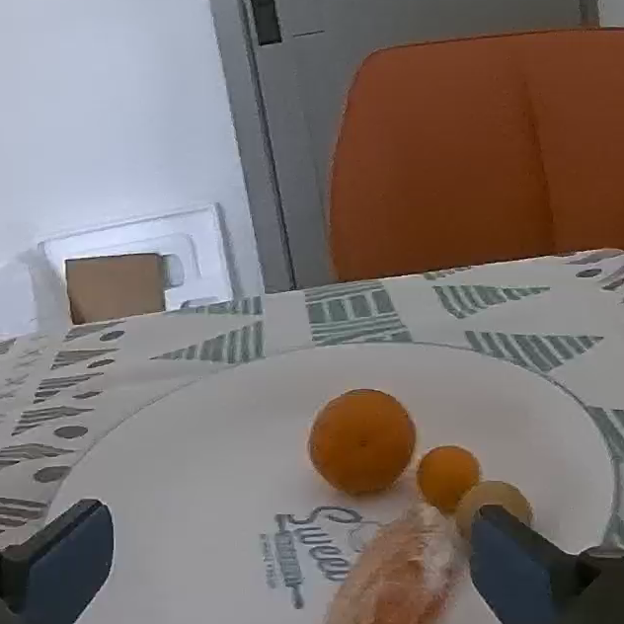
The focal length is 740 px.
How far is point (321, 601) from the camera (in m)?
0.247
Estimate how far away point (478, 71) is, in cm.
74.3
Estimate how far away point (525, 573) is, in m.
0.102
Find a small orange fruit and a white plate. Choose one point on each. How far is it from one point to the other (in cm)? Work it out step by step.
Small orange fruit: pixel (361, 435), depth ≈ 28.9 cm
White plate: pixel (207, 480), depth ≈ 31.4 cm
Gap in the image plane ≈ 6.8 cm
Depth gap = 31.4 - 28.9 = 2.5 cm
Distance = √(gap in the image plane² + depth gap²) = √(6.8² + 2.5²) = 7.2 cm
